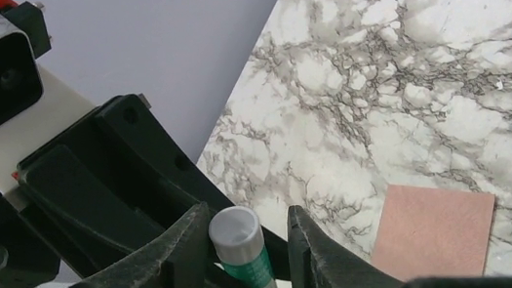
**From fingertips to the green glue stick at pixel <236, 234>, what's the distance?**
About 0.4 in from the green glue stick at pixel <236, 234>.

